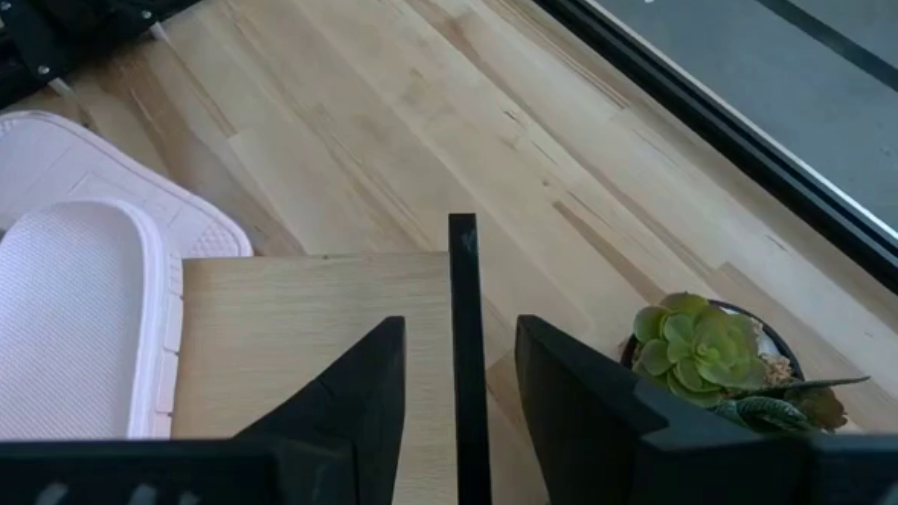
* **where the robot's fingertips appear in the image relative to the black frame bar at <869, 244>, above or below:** below
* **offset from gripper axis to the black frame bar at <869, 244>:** right by 13 in, then down by 3 in
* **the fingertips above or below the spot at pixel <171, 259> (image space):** below
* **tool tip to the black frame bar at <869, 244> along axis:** 10 in
